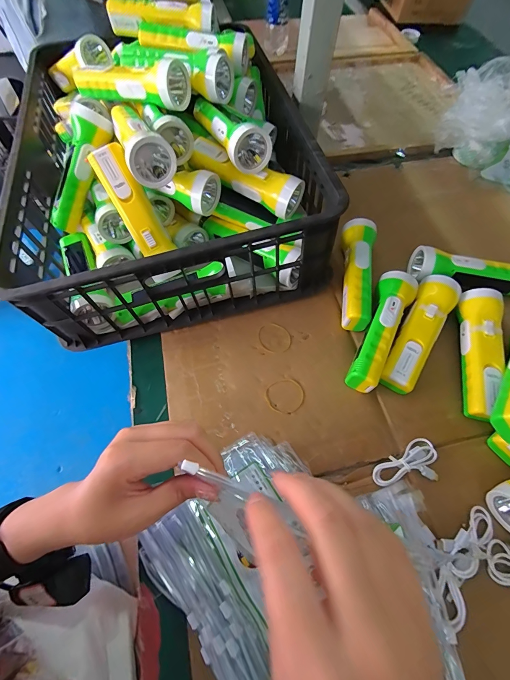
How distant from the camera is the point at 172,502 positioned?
0.226m

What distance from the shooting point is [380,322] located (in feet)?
1.277

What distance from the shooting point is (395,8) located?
0.903 m

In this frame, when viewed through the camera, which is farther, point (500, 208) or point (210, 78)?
point (500, 208)

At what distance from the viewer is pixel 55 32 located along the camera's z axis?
0.761 m

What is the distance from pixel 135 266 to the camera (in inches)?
12.73

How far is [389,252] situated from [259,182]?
0.288m

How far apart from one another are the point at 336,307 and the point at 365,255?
0.083 meters

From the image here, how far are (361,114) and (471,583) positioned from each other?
90.1 cm

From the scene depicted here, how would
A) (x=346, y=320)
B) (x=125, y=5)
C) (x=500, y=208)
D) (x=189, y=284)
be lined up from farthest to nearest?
(x=500, y=208) → (x=125, y=5) → (x=346, y=320) → (x=189, y=284)

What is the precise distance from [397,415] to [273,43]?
3.211 feet

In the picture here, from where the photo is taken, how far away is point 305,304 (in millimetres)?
452

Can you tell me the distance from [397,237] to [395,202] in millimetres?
71

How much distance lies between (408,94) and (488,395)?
78.7 cm

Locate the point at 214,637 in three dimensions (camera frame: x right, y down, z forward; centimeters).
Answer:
(-3.3, 24.5, 25.9)

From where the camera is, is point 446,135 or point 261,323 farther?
point 446,135

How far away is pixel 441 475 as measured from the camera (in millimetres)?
351

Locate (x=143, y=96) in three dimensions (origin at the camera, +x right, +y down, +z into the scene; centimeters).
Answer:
(-14.9, -32.4, 41.9)

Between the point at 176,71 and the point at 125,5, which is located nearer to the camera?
the point at 176,71

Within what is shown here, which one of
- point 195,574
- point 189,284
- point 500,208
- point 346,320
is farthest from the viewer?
point 500,208

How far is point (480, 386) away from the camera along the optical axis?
1.211 ft

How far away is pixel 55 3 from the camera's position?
706 millimetres

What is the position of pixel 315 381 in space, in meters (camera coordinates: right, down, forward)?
(0.077, 0.052, 0.399)
